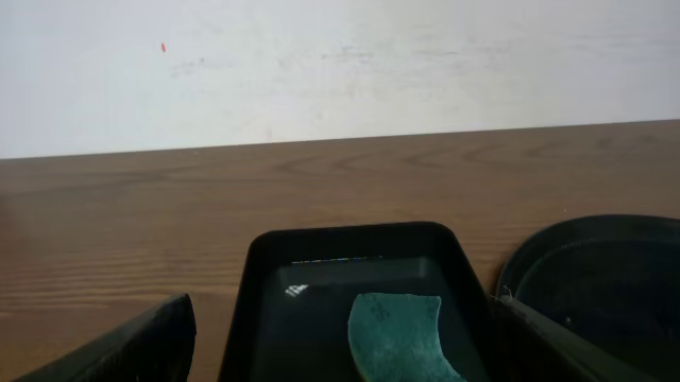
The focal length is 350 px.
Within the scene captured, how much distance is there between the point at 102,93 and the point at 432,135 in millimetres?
528

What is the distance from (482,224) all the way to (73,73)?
59.1 cm

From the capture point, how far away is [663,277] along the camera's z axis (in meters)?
0.314

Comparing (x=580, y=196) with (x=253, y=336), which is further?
(x=580, y=196)

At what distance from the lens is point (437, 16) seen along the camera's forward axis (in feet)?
1.689

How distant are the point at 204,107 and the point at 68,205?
225mm

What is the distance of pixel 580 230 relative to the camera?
1.171ft

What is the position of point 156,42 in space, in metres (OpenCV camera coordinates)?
(-0.262, -0.210, 0.483)

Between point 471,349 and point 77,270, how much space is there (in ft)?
1.223

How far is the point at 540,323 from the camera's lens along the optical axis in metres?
0.075

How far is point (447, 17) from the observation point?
0.518 meters

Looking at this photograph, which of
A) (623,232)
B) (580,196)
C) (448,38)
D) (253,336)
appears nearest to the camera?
(253,336)

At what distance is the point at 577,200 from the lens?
17.00 inches

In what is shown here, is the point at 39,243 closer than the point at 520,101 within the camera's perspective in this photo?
Yes

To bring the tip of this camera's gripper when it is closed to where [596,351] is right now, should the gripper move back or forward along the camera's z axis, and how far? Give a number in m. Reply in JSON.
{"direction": "back", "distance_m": 0.031}

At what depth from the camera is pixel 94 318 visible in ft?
0.953

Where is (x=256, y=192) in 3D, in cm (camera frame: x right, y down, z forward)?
(-11.3, 0.1, 45.8)

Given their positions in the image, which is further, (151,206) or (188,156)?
(188,156)

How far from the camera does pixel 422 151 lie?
0.555 metres

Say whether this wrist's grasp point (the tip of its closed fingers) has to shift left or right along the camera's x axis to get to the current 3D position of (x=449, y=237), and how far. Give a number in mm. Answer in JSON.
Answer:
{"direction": "right", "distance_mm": 98}

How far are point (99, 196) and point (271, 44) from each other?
1.040 feet

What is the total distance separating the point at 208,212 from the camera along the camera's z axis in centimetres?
42.0

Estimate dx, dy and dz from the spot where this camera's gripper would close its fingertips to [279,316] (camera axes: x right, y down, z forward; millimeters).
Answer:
(-51, 71, 193)

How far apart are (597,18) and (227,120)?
61.7cm

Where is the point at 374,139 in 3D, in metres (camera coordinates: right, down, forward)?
(0.056, -0.090, 0.598)

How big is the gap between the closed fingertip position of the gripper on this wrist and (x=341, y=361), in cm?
18.2

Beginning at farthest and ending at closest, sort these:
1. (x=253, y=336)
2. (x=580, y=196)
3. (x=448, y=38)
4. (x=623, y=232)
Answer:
(x=448, y=38) → (x=580, y=196) → (x=623, y=232) → (x=253, y=336)
